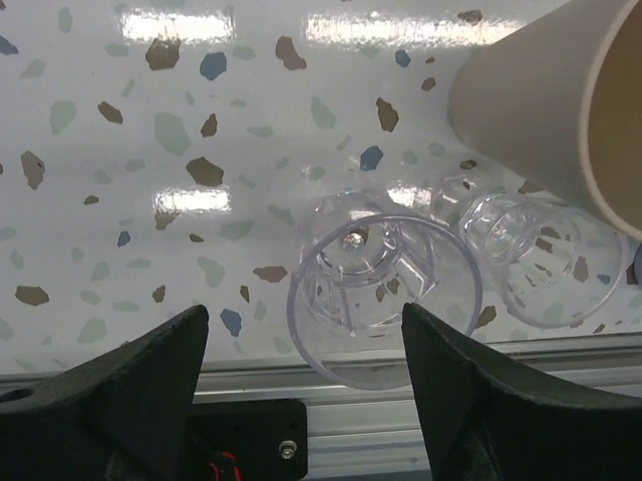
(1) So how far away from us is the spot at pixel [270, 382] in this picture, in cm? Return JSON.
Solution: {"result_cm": 27.6}
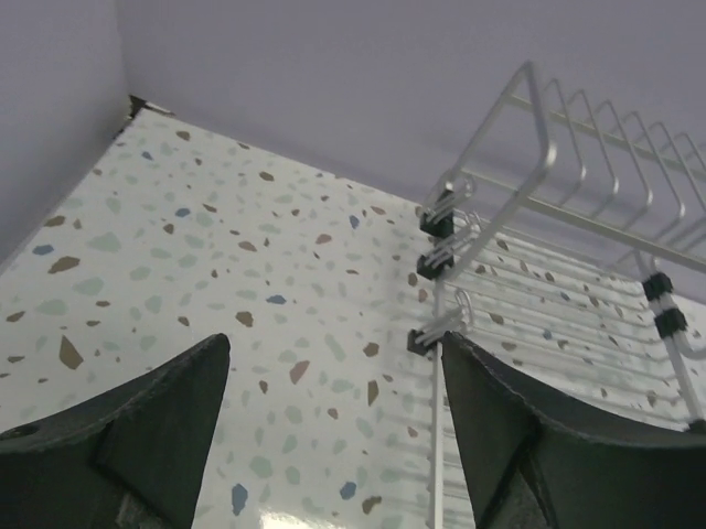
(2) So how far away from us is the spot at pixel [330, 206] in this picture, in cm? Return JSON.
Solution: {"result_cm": 54.3}
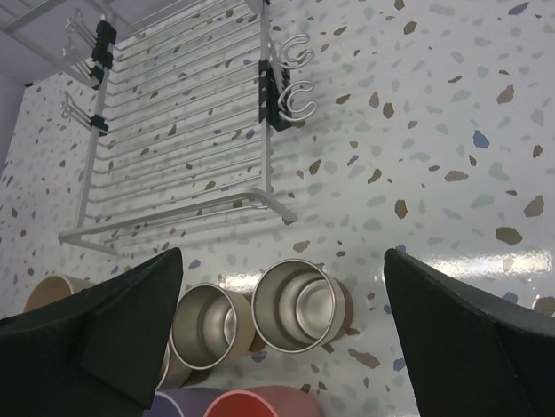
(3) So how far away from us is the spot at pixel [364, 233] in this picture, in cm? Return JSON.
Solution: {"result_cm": 36.7}
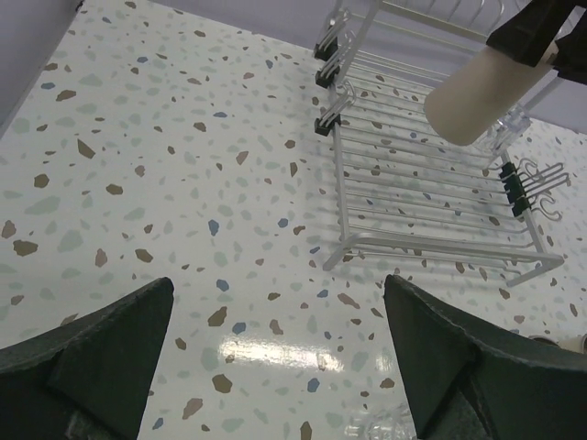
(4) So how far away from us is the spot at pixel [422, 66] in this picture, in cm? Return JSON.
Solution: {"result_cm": 69.0}
